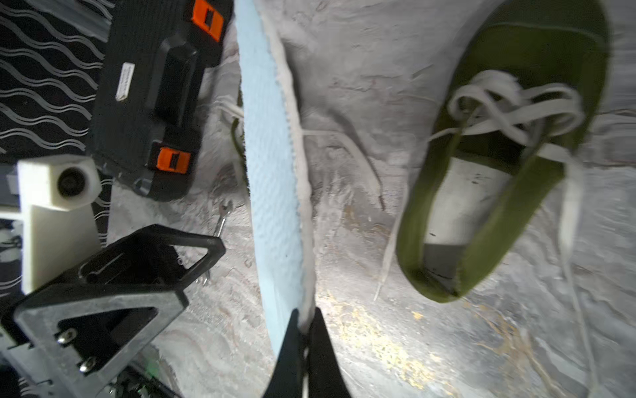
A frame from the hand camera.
Operator: Which of these two is further from the camera: pixel (342,41), pixel (425,294)?
Robot: pixel (342,41)
Operator: What is the direct line distance between pixel (112,65) and pixel (342,41)?
Robot: 457 mm
Operator: Could you estimate how far pixel (413,96) is from the camera?
Robot: 255 mm
Operator: What is the distance between the camera and pixel (156,63)?
Robot: 372 mm
Operator: which one is more distant pixel (472,302) or pixel (112,72)
Robot: pixel (112,72)
Operator: Work out how far pixel (112,65) is from the camera's viewpoint.
Robot: 439 mm
Operator: If I drew a straight line from pixel (112,72) to pixel (425,294), how long would it be?
Robot: 621 mm
